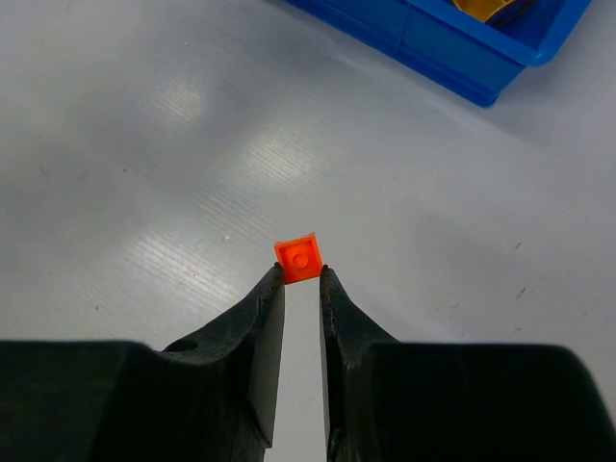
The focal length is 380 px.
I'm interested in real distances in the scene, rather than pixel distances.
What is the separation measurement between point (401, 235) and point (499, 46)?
0.479 feet

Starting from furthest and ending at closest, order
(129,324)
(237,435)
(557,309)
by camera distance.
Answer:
1. (129,324)
2. (557,309)
3. (237,435)

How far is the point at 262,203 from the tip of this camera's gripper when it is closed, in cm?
17.6

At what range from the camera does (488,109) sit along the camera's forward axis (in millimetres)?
302

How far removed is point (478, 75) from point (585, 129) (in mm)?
105

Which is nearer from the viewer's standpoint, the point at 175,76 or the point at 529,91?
the point at 529,91

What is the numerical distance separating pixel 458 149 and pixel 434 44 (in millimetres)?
83

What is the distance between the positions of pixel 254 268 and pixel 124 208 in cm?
12.6

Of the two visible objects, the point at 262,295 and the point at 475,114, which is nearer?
the point at 262,295

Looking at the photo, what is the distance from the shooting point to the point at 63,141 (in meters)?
0.33

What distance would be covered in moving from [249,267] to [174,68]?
0.603 feet

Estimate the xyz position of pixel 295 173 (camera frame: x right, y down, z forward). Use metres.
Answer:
(-0.016, -0.046, 0.314)

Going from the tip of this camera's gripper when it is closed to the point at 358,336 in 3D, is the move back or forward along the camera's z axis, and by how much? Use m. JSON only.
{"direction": "back", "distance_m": 0.068}

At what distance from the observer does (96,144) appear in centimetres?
33.1

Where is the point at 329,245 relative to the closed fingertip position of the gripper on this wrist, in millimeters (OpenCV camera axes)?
(17, -5, 161)

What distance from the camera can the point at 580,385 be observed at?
0.108 feet

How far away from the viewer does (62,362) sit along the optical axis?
0.109 ft

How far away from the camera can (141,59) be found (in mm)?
329

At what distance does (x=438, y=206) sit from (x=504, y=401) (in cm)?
28.7

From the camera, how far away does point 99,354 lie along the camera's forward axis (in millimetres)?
34

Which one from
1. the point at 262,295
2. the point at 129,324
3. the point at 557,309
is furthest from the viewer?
the point at 129,324

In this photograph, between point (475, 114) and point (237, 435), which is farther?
point (475, 114)

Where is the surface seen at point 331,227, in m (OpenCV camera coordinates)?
(0.013, -0.001, 0.311)

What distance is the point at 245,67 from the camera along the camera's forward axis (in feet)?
1.05

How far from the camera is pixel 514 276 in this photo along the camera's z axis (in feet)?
0.97

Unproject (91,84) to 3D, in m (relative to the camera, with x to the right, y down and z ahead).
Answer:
(-0.199, -0.129, 0.333)

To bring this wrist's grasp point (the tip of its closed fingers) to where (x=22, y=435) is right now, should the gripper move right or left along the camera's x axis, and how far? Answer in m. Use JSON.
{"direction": "left", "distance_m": 0.018}
